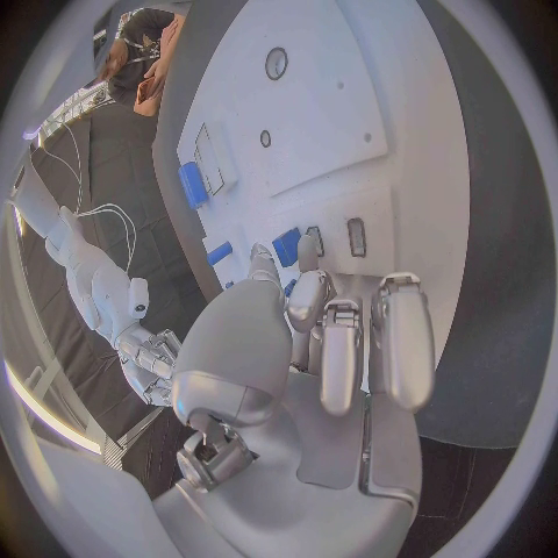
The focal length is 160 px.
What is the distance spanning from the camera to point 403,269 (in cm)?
9.1

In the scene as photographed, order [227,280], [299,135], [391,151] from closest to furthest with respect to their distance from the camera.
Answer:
[391,151], [299,135], [227,280]

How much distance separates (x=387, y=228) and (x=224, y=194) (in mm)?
197

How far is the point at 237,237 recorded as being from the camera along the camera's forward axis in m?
0.21

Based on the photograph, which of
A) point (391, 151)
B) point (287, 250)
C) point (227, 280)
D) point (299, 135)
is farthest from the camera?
point (227, 280)

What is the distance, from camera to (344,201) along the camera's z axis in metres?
0.10

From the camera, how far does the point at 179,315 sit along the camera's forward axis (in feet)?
3.30

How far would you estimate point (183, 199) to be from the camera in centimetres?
34.7

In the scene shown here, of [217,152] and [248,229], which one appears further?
[248,229]

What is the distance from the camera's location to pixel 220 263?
11.09 inches

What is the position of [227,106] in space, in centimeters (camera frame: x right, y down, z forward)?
(-5.6, -14.7, 12.5)

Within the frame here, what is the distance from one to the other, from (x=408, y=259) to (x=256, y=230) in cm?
15.7

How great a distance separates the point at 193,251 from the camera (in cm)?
47.3

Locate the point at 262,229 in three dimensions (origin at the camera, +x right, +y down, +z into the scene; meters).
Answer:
(-0.021, -0.046, 0.177)

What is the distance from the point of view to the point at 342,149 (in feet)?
0.27

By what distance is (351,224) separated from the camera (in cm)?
10.1

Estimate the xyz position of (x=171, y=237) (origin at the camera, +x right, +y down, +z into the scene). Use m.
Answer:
(-0.725, -0.223, 0.896)

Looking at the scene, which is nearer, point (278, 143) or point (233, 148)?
point (278, 143)

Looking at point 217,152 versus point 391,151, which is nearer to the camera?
point 391,151

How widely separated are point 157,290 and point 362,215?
1.15 m

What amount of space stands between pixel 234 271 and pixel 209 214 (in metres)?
0.10

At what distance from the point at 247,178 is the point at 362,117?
123 mm

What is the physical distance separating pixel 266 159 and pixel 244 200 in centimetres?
6.0
